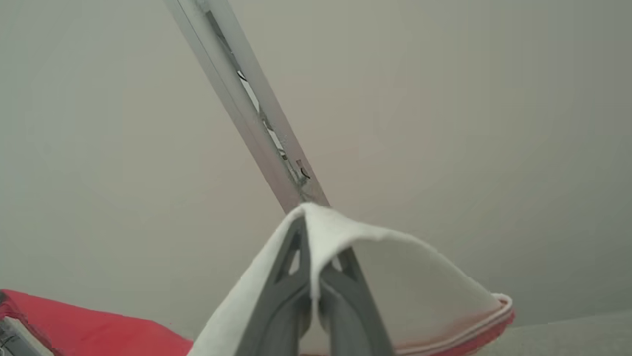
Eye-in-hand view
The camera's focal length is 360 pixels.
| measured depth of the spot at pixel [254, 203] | 586 millimeters. |
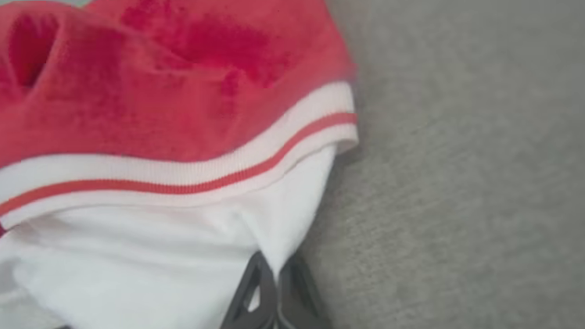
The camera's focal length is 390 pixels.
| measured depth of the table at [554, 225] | 74 millimeters. |
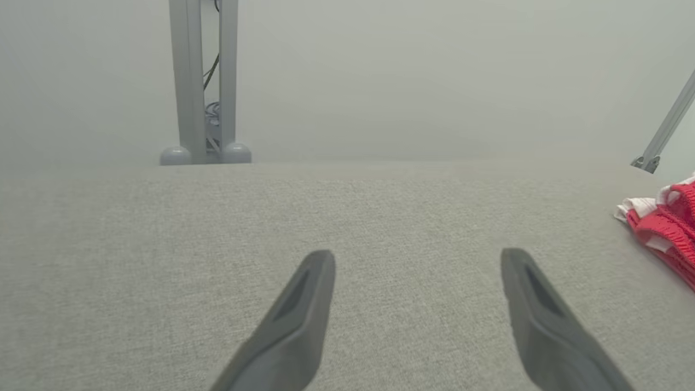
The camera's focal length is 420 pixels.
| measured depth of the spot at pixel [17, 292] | 213 millimeters. |
